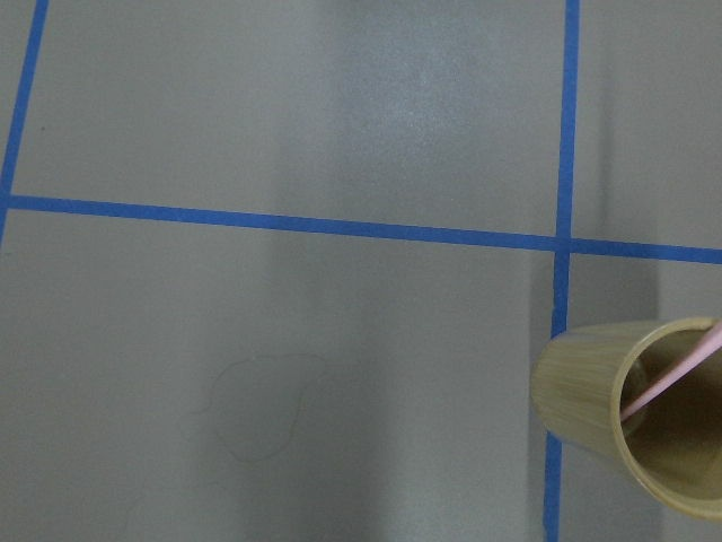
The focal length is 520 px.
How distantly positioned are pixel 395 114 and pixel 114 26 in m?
0.224

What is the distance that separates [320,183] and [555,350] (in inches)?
7.51

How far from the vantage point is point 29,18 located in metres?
0.397

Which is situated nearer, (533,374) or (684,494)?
(684,494)

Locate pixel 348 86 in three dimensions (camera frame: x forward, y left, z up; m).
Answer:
(0.377, 0.010, 0.132)

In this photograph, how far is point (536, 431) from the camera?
34.0 centimetres

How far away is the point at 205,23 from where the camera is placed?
389mm

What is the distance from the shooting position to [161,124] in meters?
0.380

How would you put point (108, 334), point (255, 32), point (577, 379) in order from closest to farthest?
point (577, 379)
point (108, 334)
point (255, 32)

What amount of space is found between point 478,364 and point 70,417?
27.9 cm

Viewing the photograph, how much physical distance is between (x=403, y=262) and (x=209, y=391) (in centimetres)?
15.8

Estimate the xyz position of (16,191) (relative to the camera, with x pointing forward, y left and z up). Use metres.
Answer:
(0.379, 0.252, 0.057)

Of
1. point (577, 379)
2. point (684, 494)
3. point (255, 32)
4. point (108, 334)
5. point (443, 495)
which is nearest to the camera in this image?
point (684, 494)

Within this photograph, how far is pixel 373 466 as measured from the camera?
1.123 feet

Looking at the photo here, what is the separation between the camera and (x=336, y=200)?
0.367 m

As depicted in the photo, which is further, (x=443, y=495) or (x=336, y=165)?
(x=336, y=165)

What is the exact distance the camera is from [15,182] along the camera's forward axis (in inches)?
14.95

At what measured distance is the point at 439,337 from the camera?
0.351m

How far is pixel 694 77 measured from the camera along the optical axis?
36.6cm

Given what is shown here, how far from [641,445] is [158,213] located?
34.8cm

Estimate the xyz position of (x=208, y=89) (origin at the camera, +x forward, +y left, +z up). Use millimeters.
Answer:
(382, 113, 131)

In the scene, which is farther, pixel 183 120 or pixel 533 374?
pixel 183 120

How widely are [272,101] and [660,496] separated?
0.330 m
